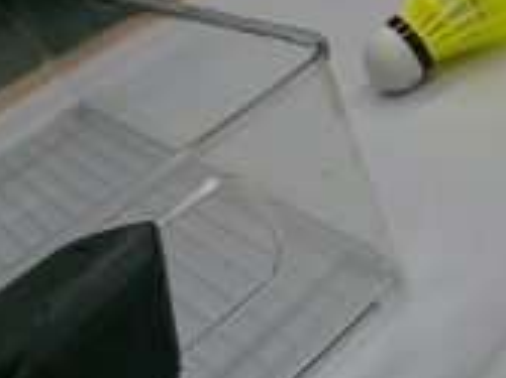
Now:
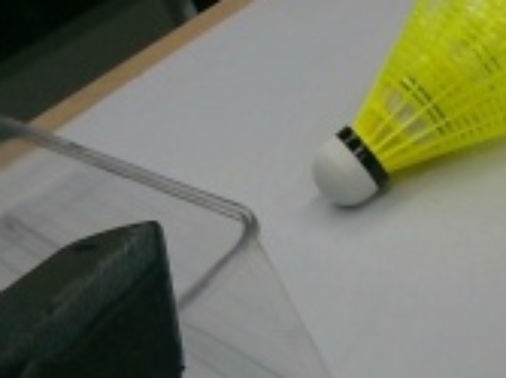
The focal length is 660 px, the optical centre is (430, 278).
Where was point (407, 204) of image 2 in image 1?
[448, 91]
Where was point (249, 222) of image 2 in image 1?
[321, 46]
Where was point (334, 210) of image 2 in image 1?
[382, 95]
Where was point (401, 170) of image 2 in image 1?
[444, 58]
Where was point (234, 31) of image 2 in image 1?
out of view
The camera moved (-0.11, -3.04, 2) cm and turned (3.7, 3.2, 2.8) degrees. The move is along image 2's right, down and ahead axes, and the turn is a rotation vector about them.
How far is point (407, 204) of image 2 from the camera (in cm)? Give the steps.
In image 1: (448, 91)
Lens distortion: small
With the camera's turn undone = (448, 91) rotated by (-3.7, -3.2, -2.8) degrees = (403, 136)
Parallax in y = 136 - 204 = -68 px
Pixels from centre = 136 - 278 = -142 px
Depth = (focal length · move down - pixels from centre · move ahead) / parallax = (660 · (-3.04) - (-142) · 2) / (-68) = (-2006.4 - (-284)) / (-68) = -1722.4 / (-68) = 25.3 cm
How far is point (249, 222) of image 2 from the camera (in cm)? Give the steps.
In image 1: (321, 46)
Lens distortion: small
With the camera's turn undone = (321, 46) rotated by (-3.7, -3.2, -2.8) degrees = (275, 97)
Parallax in y = 97 - 222 = -125 px
Pixels from centre = 97 - 278 = -181 px
Depth = (focal length · move down - pixels from centre · move ahead) / parallax = (660 · (-3.04) - (-181) · 2) / (-125) = (-2006.4 - (-362)) / (-125) = -1644.4 / (-125) = 13.2 cm
